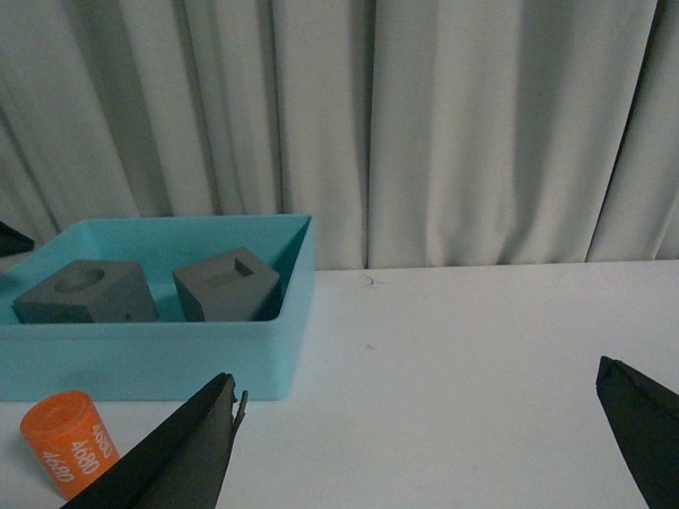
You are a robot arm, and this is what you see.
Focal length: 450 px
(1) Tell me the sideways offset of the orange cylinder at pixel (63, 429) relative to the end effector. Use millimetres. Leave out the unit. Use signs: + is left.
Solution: 226
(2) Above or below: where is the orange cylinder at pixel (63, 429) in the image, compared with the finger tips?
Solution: below
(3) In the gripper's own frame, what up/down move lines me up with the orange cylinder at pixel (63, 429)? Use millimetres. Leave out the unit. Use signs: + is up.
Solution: -189
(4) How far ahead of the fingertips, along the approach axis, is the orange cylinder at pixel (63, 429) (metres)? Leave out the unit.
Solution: 0.15
